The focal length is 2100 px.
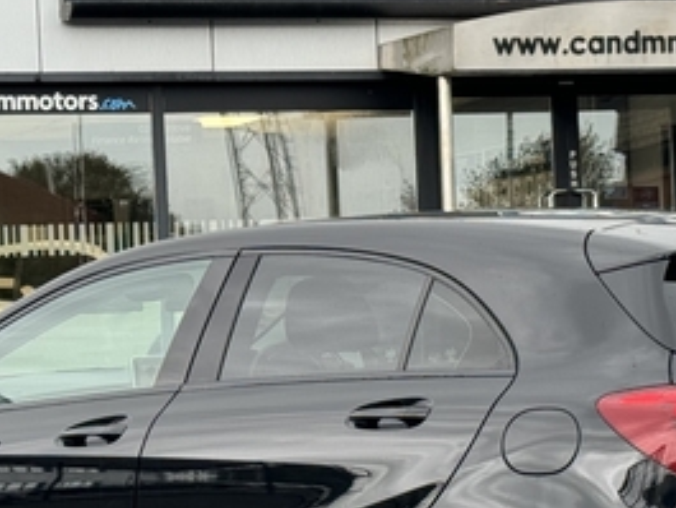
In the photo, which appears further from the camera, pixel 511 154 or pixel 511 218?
pixel 511 154

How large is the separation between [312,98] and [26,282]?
2365mm

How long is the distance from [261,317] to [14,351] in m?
0.84

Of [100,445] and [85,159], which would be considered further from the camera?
[85,159]

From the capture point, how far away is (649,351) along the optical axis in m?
5.09

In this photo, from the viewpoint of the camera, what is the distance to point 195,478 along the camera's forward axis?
18.3 feet

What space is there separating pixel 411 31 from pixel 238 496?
379 inches

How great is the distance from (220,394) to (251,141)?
9.08 meters

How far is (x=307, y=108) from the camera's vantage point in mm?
14769

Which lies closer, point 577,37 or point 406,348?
point 406,348

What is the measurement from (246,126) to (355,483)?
9496 mm

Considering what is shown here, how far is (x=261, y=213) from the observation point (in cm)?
1469

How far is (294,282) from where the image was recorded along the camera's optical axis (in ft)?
18.8

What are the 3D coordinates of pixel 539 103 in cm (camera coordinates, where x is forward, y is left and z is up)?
(1524, -146, 109)

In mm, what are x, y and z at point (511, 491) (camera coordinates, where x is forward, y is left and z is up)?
(5050, -419, -573)

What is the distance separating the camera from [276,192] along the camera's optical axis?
48.2 ft

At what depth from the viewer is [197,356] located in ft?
19.0

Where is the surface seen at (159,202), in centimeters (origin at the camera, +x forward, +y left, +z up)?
(1449, 123, 35)

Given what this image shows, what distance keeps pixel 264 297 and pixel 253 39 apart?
29.3 ft

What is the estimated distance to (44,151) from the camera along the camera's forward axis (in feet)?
47.1

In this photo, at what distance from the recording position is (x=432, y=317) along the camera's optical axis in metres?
5.46
